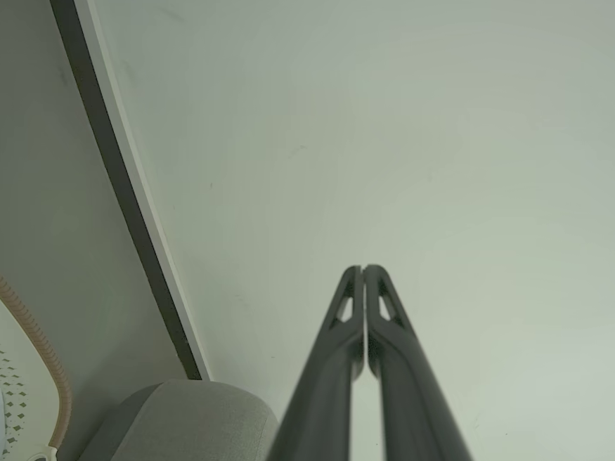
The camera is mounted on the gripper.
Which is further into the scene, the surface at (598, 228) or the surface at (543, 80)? the surface at (598, 228)
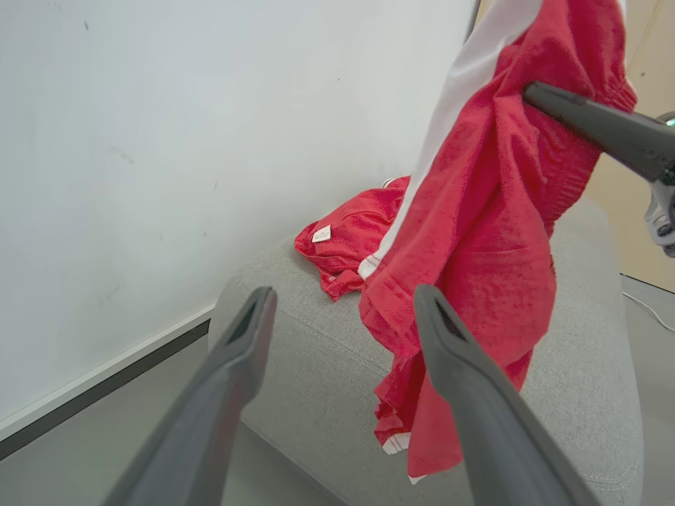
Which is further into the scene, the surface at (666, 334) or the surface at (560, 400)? the surface at (666, 334)
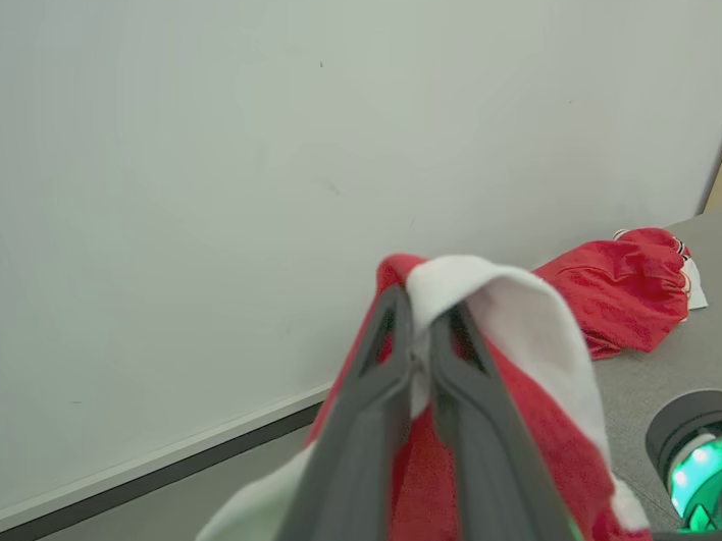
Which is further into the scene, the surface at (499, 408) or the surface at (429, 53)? the surface at (429, 53)
